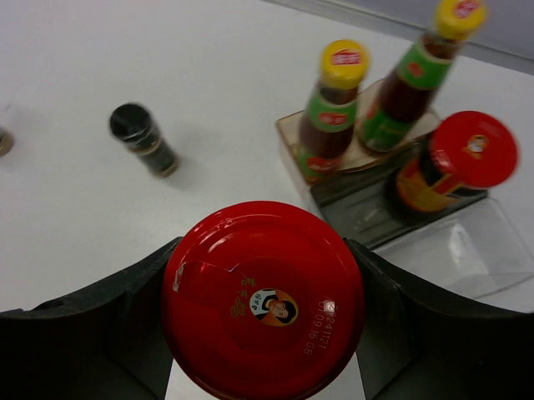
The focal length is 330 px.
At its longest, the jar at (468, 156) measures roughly 0.11 metres.
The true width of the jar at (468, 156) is 0.06 metres.
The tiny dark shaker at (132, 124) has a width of 0.04 metres.
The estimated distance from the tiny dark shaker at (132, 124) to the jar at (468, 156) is 0.28 metres.
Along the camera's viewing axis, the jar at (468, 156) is 0.25 metres out.
